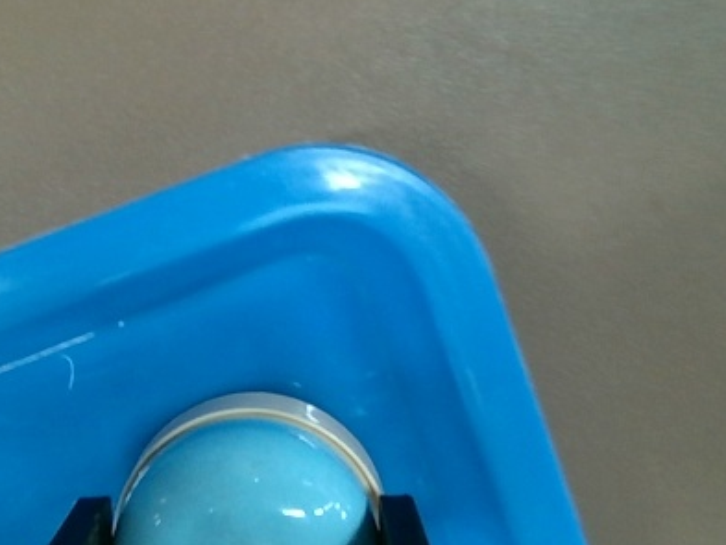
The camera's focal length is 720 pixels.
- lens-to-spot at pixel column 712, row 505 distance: 20cm
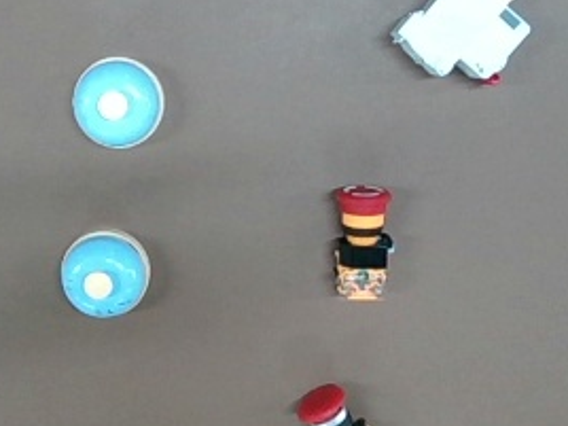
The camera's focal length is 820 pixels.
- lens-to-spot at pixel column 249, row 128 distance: 59cm
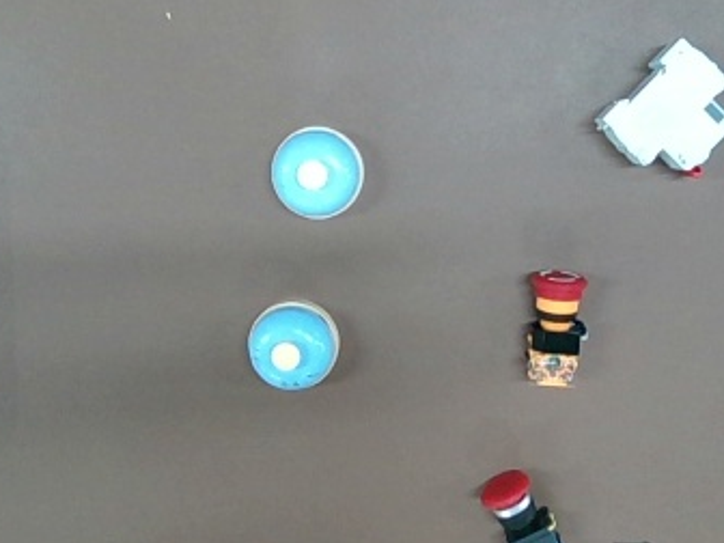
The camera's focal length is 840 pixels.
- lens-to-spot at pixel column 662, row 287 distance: 58cm
